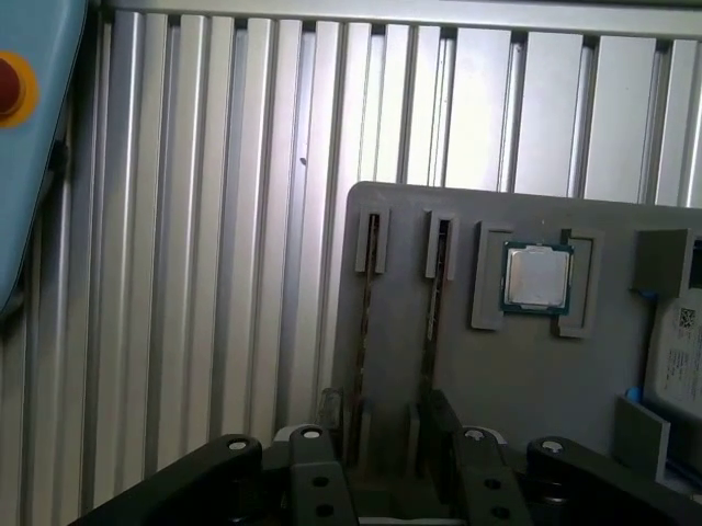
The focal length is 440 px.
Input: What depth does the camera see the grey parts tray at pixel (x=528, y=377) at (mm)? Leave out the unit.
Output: 242
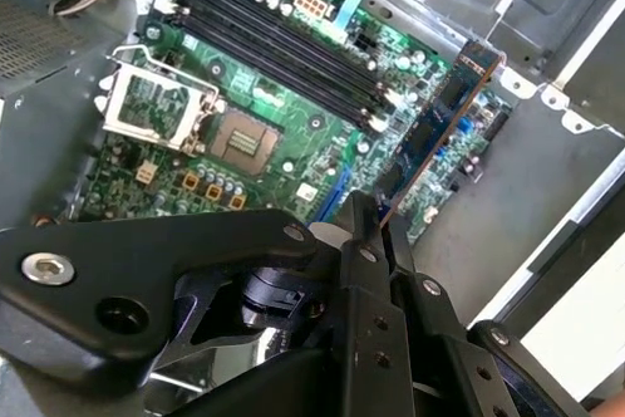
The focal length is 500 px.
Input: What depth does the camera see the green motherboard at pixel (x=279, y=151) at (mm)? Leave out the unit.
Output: 361
